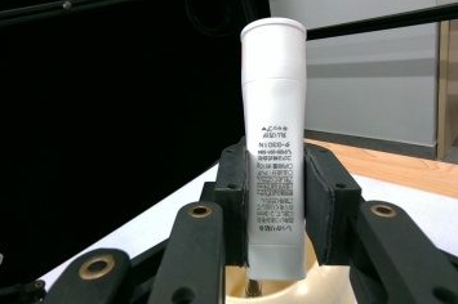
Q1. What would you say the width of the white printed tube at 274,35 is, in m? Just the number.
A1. 0.018

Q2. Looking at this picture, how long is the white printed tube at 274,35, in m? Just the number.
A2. 0.083

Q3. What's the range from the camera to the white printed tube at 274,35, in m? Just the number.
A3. 0.089

